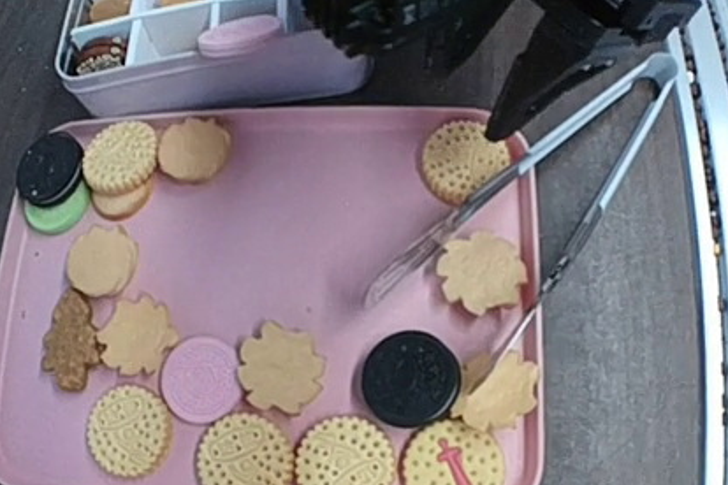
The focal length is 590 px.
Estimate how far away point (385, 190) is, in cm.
31.2
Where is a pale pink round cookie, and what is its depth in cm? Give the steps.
Pixel: (203, 389)
Edge pixels: (201, 336), (201, 422)
Span in pixels = 422 − 336 = 86 px
Real span ≈ 4.3 cm
Distance from the camera = focal length × real span / span in pixels = 590 × 4.3 / 86 = 29.5 cm
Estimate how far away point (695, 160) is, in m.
0.320
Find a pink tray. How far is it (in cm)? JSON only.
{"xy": [319, 199], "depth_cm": 31.0}
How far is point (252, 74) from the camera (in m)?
0.296
